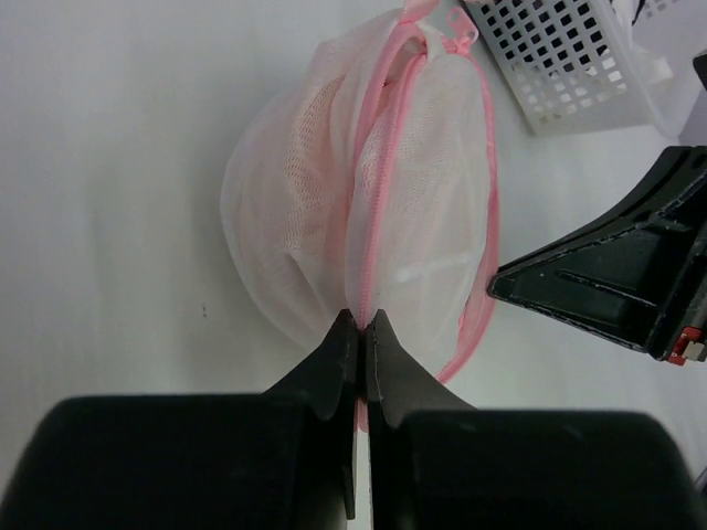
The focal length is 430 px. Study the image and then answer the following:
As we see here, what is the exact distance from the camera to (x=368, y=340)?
11.4 centimetres

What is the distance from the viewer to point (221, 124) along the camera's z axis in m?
0.218

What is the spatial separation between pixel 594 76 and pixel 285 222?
0.960 ft

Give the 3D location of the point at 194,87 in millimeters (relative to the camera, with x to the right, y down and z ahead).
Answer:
(-82, -88, 213)

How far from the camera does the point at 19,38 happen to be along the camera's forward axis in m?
0.173

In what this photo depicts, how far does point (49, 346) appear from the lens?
16.2 centimetres

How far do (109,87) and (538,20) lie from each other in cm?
29.7

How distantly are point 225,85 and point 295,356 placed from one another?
14.5 centimetres

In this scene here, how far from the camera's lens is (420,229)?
0.143 m

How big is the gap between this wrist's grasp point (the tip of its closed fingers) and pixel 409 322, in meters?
0.018

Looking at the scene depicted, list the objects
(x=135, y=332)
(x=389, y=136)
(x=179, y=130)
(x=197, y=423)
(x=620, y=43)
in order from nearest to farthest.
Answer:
1. (x=197, y=423)
2. (x=389, y=136)
3. (x=135, y=332)
4. (x=179, y=130)
5. (x=620, y=43)

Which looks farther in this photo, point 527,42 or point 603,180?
point 603,180

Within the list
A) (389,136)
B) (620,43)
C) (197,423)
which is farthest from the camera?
(620,43)

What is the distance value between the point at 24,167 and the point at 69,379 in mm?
84

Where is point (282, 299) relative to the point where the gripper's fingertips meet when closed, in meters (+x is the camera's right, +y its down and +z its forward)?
(-0.030, -0.006, 0.016)

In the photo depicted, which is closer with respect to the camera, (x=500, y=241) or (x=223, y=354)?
(x=223, y=354)

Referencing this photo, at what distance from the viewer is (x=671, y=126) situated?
1.034ft

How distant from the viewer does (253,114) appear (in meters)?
0.230

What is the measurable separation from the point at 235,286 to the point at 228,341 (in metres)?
0.026

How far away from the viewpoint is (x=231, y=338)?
0.666 ft

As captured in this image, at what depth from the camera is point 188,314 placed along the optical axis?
19.3 cm

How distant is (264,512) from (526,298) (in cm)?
22.3

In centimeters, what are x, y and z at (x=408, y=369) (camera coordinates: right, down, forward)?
(1.0, 2.2, 9.2)

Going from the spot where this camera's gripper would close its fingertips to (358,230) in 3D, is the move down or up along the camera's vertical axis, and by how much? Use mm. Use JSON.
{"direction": "up", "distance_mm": 29}

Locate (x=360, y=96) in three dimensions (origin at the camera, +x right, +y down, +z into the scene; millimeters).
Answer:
(0, -48, 123)

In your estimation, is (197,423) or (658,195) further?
(658,195)

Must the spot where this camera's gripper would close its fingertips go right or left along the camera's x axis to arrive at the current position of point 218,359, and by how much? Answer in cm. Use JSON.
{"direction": "left", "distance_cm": 6.6}
